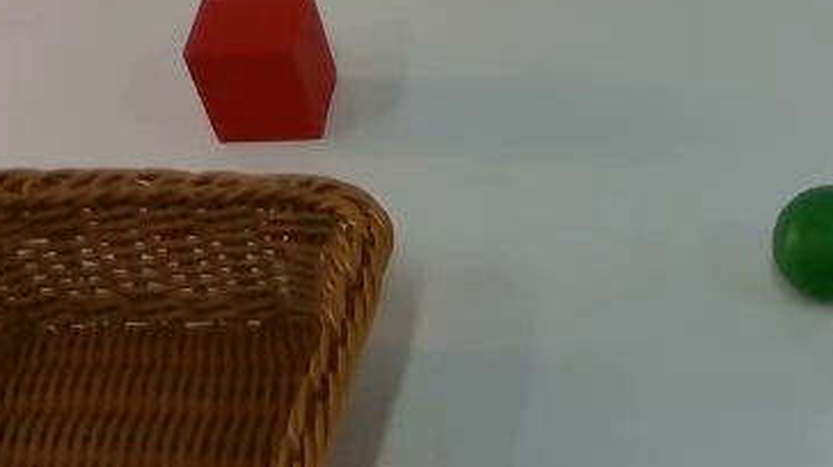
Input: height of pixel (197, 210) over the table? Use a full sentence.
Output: Measured up from the table, pixel (197, 210) is at 6.1 centimeters.
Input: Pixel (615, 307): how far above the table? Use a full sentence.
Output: Pixel (615, 307) is 0.0 centimeters above the table.
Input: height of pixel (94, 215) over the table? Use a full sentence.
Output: Pixel (94, 215) is 5.9 centimeters above the table.
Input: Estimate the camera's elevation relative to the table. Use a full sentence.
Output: The camera is 38.9 centimeters above the table.
